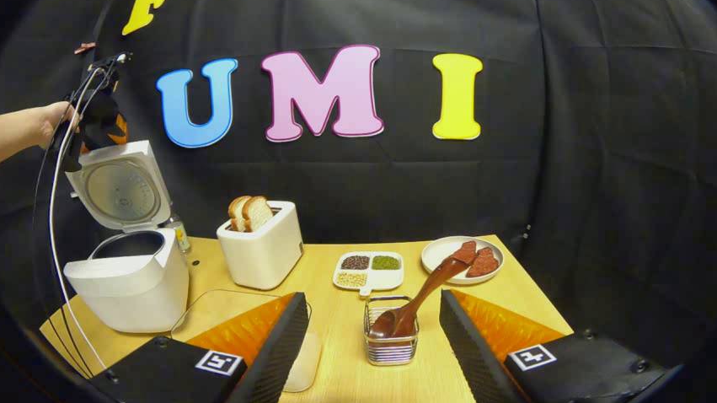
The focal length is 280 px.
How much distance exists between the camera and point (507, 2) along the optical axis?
0.594 metres

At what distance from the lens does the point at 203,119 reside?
71.5 centimetres

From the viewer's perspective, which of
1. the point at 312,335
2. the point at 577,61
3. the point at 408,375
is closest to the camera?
the point at 408,375

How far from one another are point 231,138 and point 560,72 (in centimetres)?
113.1

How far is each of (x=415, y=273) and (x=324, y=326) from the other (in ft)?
0.831

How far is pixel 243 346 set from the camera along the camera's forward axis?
0.087 m

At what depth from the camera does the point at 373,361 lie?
34.1 centimetres

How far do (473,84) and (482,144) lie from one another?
22.0 cm

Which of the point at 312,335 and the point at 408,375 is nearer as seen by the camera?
the point at 408,375

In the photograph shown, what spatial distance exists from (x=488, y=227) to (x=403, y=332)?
69.5 cm

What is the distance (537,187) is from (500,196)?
0.558ft

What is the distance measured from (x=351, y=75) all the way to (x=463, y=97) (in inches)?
13.78

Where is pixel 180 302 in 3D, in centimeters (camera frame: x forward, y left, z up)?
(41.4, 35.3, -23.7)

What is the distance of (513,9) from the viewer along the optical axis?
1.978 ft

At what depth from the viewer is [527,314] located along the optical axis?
1.274 feet

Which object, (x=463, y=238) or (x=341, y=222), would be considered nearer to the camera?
(x=463, y=238)

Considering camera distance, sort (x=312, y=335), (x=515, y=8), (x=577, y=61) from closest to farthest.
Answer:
(x=312, y=335) → (x=577, y=61) → (x=515, y=8)

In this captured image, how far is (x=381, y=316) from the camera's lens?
1.181ft

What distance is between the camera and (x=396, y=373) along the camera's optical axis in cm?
32.5

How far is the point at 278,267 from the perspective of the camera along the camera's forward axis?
0.571 m

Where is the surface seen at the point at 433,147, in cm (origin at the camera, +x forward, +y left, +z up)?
(77.6, -22.6, 18.4)

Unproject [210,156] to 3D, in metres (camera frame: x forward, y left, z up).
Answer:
(0.762, 0.479, 0.152)
